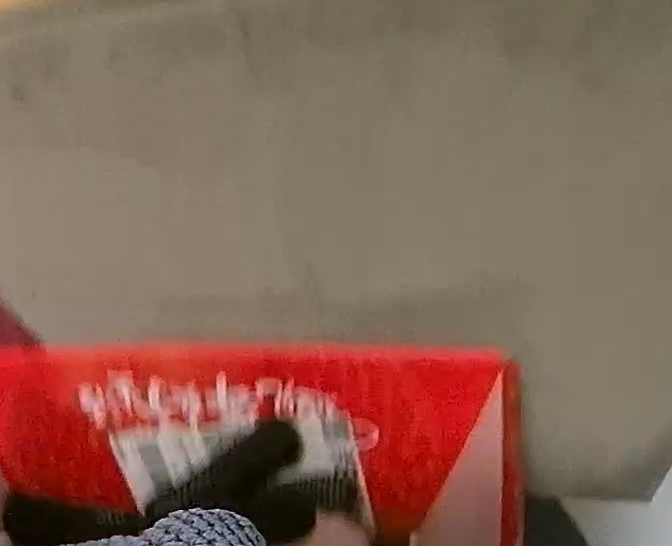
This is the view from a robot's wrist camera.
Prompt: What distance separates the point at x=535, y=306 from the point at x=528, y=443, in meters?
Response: 0.102

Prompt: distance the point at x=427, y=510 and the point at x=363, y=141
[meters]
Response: 0.179

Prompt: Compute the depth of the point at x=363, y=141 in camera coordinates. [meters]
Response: 0.276

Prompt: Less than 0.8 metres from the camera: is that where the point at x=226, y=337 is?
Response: yep

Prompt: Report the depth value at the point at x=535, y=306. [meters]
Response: 0.326

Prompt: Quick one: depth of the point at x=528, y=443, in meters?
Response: 0.392

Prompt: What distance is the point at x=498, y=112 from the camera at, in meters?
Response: 0.262

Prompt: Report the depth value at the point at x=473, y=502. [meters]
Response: 0.275

